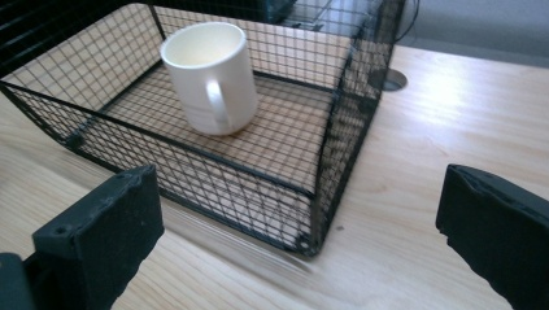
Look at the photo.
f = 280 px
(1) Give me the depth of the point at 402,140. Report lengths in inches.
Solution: 11.6 in.
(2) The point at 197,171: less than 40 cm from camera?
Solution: Yes.
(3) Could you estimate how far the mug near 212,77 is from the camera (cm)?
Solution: 24.9 cm.
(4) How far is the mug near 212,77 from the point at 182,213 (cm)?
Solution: 12.9 cm.
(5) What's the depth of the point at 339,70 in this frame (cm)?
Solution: 37.9 cm.
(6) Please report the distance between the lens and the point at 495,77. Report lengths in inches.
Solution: 13.5 in.
